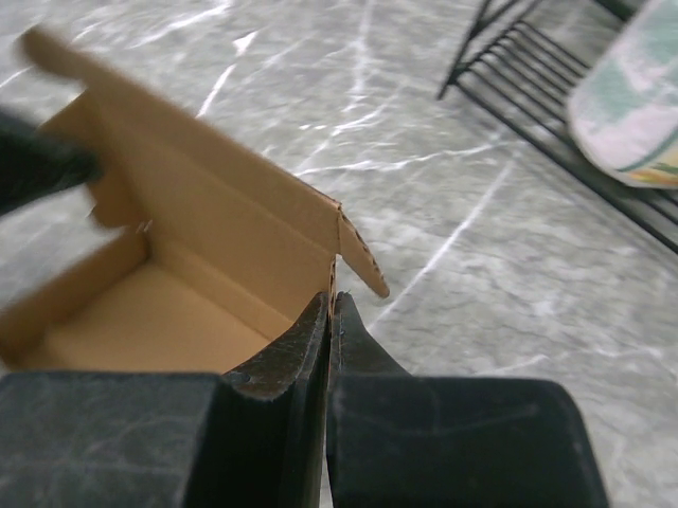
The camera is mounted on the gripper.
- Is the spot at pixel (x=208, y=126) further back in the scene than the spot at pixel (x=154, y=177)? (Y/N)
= N.
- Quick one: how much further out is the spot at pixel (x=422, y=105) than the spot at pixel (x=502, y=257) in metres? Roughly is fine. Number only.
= 0.04
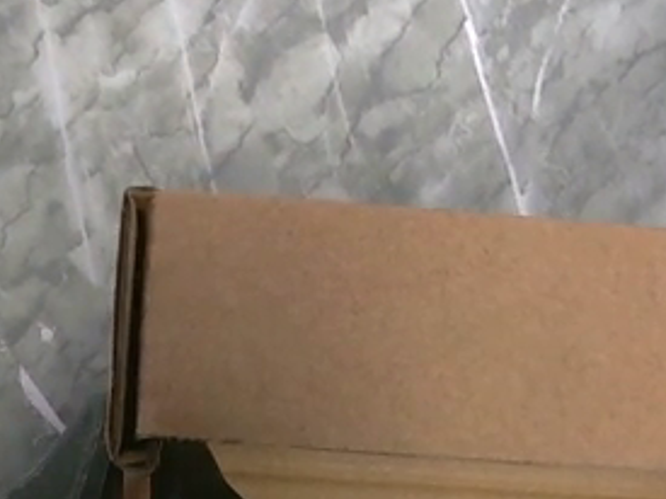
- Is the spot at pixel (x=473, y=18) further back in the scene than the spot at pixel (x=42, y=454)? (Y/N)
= Y.
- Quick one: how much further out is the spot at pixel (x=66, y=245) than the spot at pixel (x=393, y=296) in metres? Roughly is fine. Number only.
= 0.08
